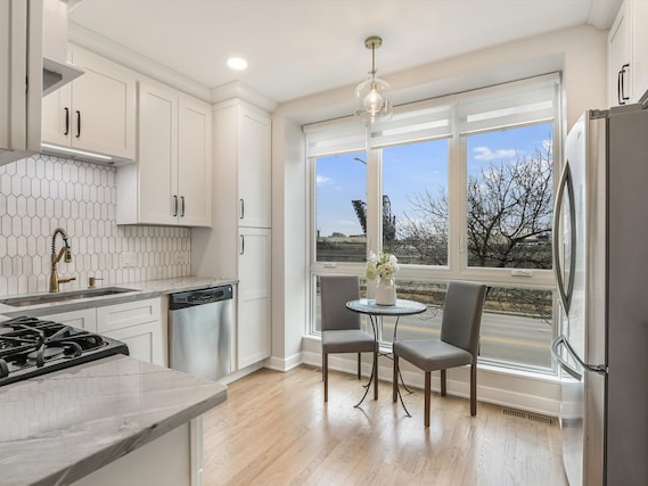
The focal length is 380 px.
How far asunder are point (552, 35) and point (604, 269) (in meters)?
1.83

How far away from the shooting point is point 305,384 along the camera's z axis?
3331 millimetres

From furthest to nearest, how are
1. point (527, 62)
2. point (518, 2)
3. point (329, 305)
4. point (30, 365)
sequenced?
point (329, 305) → point (527, 62) → point (518, 2) → point (30, 365)

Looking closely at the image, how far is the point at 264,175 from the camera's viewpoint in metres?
3.68

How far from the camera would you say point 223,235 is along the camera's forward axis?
3.44 meters

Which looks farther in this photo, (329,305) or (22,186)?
(329,305)

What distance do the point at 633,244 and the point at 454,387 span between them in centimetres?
195

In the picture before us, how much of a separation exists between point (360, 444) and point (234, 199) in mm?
2199

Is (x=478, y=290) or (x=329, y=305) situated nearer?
(x=478, y=290)

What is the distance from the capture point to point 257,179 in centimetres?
359

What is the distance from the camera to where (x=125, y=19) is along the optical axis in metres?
2.35

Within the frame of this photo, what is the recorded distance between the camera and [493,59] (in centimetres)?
276

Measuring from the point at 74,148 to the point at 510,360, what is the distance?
3582mm

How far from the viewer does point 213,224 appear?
351 cm

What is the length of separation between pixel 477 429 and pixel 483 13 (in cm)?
266

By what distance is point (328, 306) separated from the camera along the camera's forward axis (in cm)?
334

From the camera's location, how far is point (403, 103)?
3.43 metres

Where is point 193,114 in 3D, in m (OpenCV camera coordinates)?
(-1.17, -1.14, 3.33)

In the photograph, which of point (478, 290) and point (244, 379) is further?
point (244, 379)

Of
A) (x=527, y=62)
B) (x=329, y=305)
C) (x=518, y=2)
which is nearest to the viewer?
(x=518, y=2)

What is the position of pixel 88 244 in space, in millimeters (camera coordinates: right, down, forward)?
(-1804, 9, 2837)

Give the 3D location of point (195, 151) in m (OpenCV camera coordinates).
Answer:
(-1.15, -0.82, 3.35)

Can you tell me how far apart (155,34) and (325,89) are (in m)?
1.48
